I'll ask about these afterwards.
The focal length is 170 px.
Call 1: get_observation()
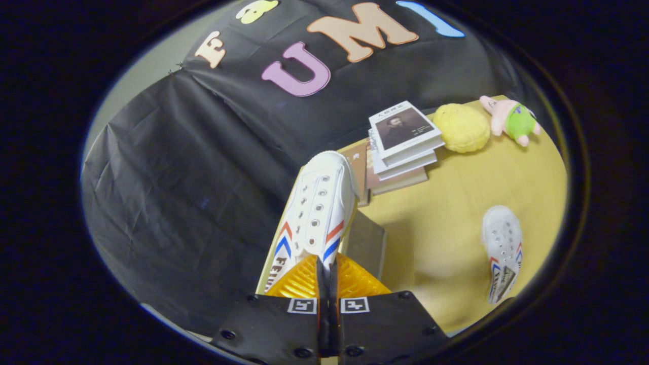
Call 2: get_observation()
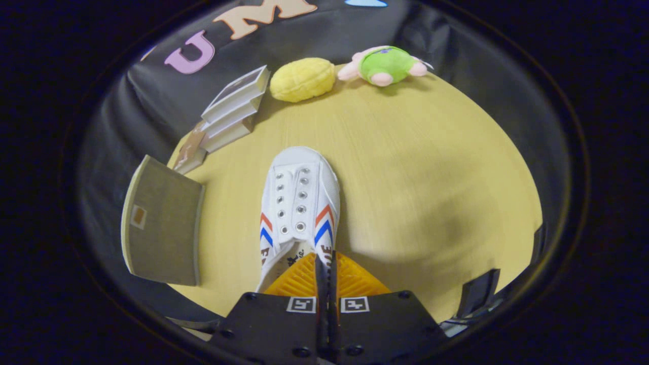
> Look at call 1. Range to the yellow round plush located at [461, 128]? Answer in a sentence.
The camera is 274mm from the yellow round plush located at [461, 128].
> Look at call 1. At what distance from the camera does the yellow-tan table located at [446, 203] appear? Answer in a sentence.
I'd estimate 310mm.
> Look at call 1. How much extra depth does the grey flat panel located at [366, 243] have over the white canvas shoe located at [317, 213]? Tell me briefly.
Around 131mm deeper.
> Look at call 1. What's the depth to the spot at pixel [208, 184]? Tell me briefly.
Close to 650mm.
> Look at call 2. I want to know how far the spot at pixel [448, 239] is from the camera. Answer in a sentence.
I'd estimate 155mm.
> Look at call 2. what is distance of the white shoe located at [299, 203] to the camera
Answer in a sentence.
The depth is 165mm.
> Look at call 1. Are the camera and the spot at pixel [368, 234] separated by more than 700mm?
no
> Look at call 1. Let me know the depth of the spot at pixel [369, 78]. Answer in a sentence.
The spot at pixel [369, 78] sits about 535mm away.
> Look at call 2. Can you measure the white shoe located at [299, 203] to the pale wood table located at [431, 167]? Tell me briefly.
roughly 185mm
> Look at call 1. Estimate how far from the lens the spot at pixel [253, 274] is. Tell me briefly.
Approximately 673mm.
